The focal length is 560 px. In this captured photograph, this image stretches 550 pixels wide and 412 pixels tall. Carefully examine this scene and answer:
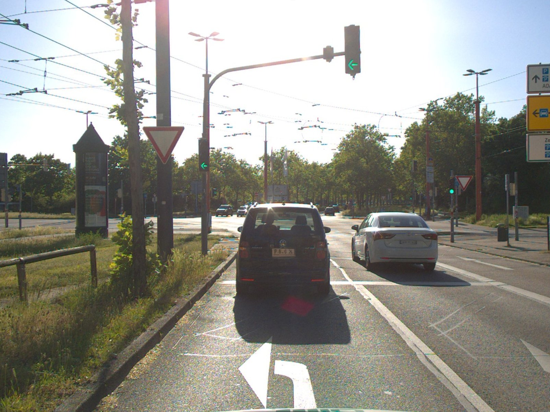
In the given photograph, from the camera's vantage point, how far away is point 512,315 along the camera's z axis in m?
8.13

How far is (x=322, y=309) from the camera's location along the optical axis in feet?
27.9

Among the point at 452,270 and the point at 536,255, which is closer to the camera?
the point at 452,270

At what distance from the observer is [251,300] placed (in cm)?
938

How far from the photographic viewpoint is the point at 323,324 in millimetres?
7441

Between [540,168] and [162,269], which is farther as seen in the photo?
[540,168]

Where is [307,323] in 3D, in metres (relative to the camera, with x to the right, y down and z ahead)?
(0.45, 1.53, 7.55)

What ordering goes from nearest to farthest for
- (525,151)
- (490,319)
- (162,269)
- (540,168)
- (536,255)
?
(490,319) → (162,269) → (536,255) → (525,151) → (540,168)

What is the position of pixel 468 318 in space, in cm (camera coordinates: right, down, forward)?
(276, 153, 788)

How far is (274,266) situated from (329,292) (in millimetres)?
1287

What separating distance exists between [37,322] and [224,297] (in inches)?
165

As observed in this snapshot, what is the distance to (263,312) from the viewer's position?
27.1 ft

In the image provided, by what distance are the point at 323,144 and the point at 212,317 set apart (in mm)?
28411

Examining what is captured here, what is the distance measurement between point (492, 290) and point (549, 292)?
1006mm

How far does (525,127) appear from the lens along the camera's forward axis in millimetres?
19277

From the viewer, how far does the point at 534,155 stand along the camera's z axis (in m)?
19.2

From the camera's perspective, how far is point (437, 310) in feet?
28.4

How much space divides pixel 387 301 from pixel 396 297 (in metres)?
0.51

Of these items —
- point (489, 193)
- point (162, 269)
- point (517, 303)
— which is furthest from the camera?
point (489, 193)

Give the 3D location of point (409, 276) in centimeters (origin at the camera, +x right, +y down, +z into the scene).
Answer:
(314, 156, 1283)

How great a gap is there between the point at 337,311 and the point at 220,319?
1.86 meters

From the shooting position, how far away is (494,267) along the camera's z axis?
48.8 ft

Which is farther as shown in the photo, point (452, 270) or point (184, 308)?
point (452, 270)
